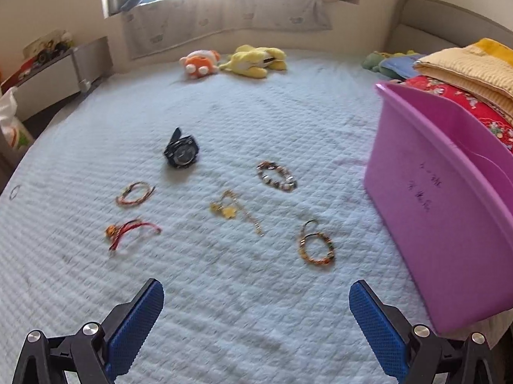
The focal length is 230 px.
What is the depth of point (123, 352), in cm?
6.5
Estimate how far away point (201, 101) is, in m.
0.60
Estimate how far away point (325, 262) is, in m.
0.29
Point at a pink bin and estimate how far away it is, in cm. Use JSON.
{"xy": [449, 191], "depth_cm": 18.2}
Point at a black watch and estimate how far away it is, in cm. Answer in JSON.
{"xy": [181, 150], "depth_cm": 40.0}
